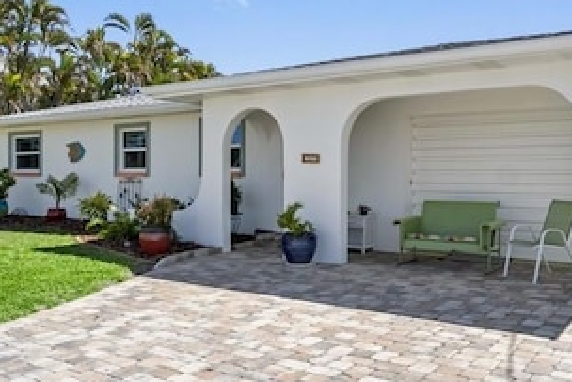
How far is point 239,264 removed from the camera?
9304 mm

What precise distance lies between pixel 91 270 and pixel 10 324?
2354mm

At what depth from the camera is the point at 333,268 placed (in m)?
8.93

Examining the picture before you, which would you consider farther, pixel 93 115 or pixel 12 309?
pixel 93 115

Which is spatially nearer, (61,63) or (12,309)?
(12,309)

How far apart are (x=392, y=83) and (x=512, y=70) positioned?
1646 millimetres

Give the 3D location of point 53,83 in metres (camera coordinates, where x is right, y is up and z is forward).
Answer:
(-11.14, 5.12, 27.91)

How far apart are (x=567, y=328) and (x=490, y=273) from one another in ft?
8.76

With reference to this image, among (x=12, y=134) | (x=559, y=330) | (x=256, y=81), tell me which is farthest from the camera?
(x=12, y=134)

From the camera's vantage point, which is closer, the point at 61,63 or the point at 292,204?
the point at 292,204

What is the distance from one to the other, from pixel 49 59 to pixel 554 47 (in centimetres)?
2498

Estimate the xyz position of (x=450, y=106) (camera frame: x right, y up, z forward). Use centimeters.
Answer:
(272, 141, 1003)

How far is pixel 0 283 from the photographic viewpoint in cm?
732

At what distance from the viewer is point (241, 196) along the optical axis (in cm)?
1276

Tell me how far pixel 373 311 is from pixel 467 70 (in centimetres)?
362

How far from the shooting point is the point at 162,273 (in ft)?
28.1

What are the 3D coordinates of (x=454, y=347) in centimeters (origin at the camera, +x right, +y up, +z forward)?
(142, -133, 513)

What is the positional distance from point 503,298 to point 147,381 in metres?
4.34

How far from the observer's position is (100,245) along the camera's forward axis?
10575 millimetres

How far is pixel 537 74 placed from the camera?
25.0ft

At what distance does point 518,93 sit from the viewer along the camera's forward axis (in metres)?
9.35

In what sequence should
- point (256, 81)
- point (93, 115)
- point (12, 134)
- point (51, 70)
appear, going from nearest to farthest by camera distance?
point (256, 81), point (93, 115), point (12, 134), point (51, 70)

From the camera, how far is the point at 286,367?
465 centimetres
